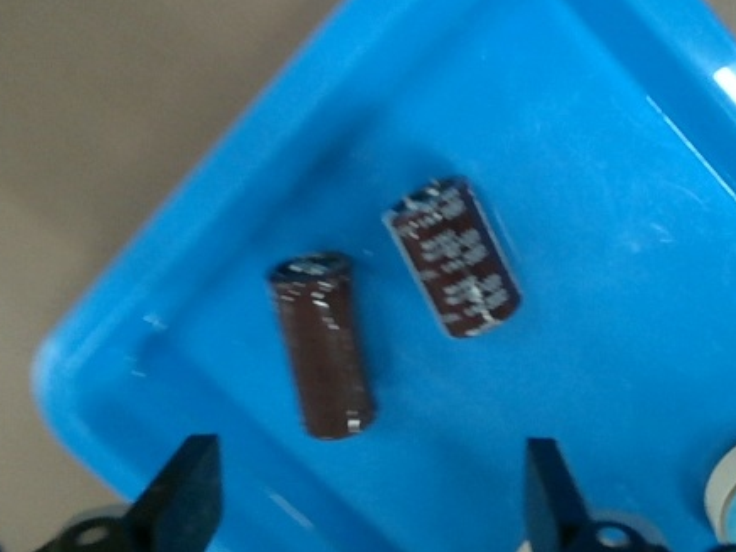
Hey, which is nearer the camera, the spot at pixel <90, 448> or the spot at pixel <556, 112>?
the spot at pixel <556, 112>
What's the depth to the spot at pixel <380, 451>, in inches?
10.6 inches
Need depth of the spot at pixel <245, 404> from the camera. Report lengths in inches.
10.8 inches
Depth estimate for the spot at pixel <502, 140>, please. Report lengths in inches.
8.3 inches
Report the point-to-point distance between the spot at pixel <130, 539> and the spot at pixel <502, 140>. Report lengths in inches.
6.1 inches
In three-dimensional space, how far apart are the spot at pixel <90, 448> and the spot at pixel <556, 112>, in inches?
8.3 inches
